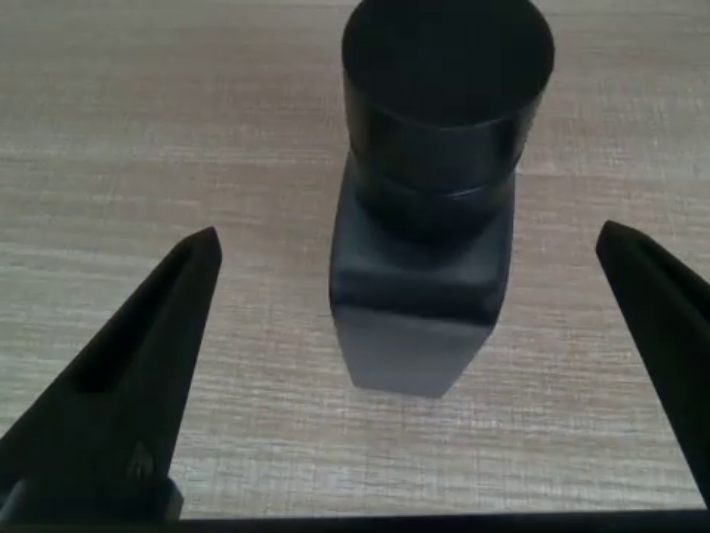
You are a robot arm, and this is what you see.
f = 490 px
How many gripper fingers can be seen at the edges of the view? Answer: Two
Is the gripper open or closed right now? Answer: Open
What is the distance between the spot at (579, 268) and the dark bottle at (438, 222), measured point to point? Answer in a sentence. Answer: The distance from the spot at (579, 268) to the dark bottle at (438, 222) is 0.133 meters.
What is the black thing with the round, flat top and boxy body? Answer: A black bottle with a cap
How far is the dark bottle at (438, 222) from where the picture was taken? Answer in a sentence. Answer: From the lens, the dark bottle at (438, 222) is about 0.082 meters away.
